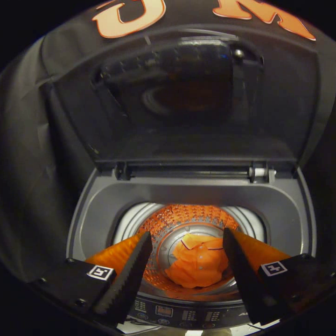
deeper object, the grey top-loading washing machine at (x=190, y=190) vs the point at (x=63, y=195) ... the point at (x=63, y=195)
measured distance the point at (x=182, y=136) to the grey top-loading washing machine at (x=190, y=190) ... 8.4 cm
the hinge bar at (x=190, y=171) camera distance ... 20.5 cm
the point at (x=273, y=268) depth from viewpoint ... 5.3 cm
